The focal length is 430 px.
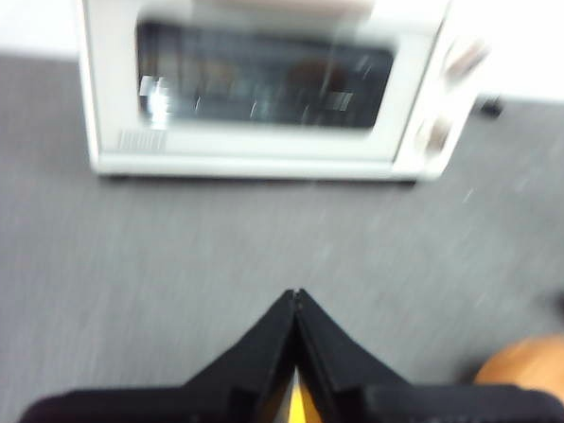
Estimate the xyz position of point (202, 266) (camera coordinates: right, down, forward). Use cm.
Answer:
(-6.5, 4.5, 35.0)

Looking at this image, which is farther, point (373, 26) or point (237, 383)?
point (373, 26)

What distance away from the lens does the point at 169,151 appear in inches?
15.73

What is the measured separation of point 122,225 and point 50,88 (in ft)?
1.060

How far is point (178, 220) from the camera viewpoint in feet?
1.290

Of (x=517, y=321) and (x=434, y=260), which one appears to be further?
(x=434, y=260)

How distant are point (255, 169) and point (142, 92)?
125 mm

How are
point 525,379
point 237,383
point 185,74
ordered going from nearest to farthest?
point 237,383, point 525,379, point 185,74

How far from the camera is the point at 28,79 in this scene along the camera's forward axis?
0.604 meters

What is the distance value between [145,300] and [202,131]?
0.162 m

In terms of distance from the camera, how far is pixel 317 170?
0.445 m

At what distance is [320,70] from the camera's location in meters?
0.384

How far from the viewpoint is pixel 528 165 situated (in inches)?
24.04

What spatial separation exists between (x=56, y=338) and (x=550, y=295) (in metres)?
0.398

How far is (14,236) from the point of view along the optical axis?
35.0 centimetres

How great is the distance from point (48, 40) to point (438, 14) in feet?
1.930

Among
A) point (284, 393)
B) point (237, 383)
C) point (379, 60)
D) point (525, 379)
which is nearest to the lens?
point (237, 383)

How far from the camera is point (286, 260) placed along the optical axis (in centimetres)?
37.0

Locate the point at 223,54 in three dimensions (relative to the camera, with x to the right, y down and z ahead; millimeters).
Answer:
(-48, -129, 357)

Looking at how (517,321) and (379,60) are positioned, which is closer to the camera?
(517,321)

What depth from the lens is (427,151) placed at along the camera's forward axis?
17.83 inches

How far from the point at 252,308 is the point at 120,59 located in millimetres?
218

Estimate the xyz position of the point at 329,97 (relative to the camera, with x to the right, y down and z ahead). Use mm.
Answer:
(45, -107, 403)
